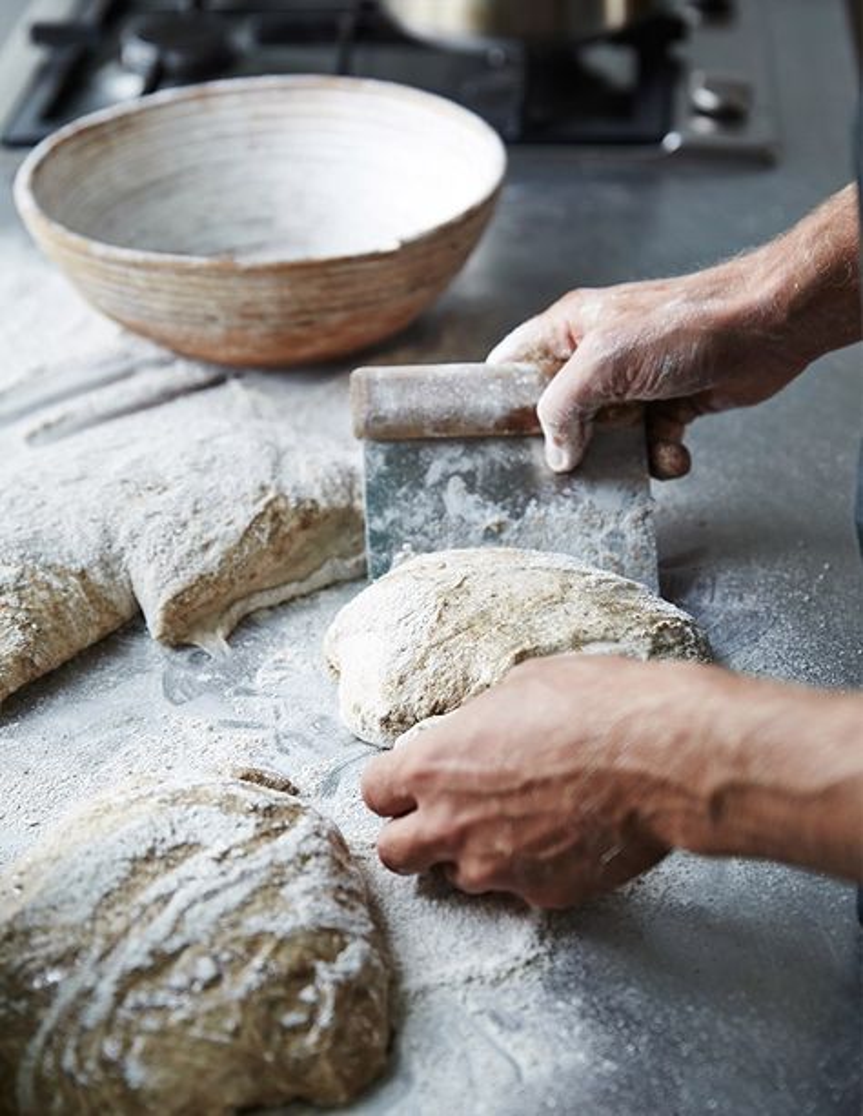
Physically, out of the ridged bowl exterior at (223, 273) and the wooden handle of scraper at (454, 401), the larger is the ridged bowl exterior.
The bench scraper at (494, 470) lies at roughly 4 feet from the camera.
